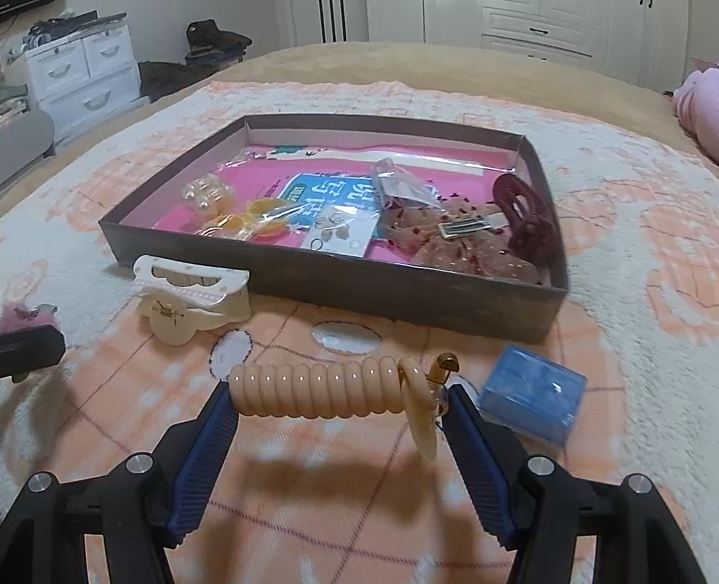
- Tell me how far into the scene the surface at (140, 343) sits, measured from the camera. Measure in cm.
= 18.0
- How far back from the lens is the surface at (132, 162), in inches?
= 15.4
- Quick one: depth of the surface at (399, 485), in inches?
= 5.0
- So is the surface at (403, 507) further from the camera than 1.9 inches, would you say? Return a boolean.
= true
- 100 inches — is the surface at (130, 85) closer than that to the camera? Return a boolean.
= true
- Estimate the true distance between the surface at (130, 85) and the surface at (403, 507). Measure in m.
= 1.812
